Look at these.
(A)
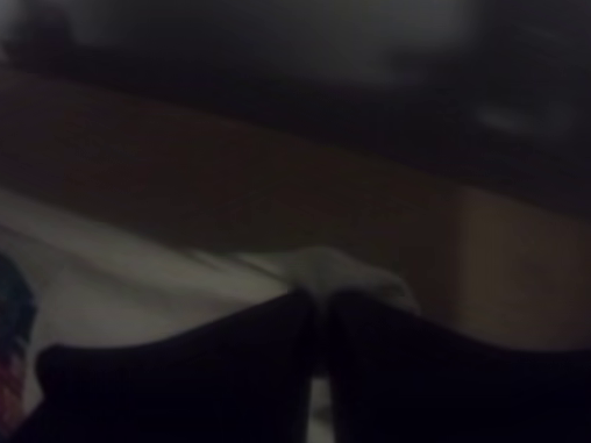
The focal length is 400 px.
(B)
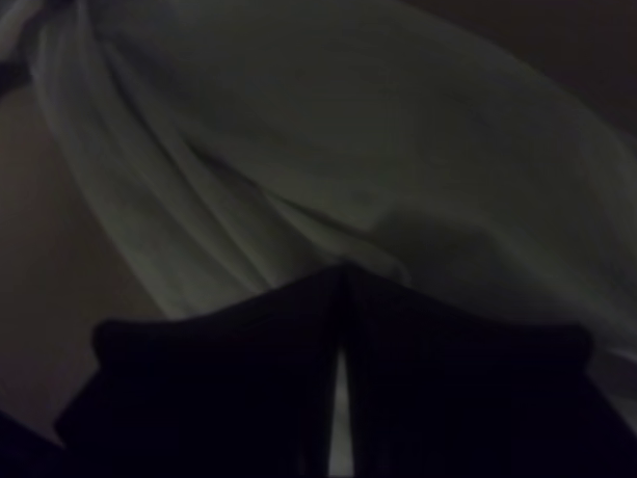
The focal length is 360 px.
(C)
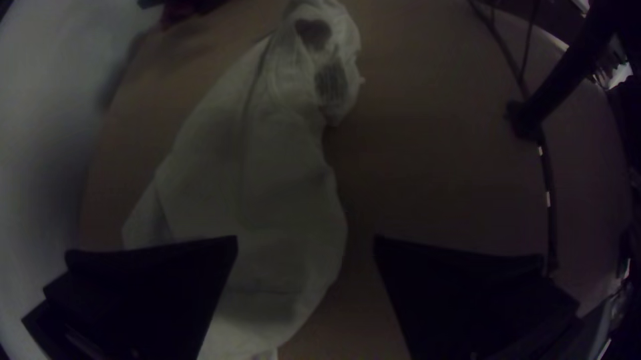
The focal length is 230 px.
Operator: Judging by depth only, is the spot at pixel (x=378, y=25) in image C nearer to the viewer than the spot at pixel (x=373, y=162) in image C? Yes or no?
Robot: No
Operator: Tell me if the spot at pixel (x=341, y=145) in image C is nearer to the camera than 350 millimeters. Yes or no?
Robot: Yes
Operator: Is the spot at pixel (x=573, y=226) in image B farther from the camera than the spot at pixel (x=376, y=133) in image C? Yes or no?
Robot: No
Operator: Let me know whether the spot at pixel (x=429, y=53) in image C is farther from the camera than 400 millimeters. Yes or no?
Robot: No
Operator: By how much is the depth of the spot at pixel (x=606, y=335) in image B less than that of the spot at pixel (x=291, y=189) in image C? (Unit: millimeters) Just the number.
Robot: 103
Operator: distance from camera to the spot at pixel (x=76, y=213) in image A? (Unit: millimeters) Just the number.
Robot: 260
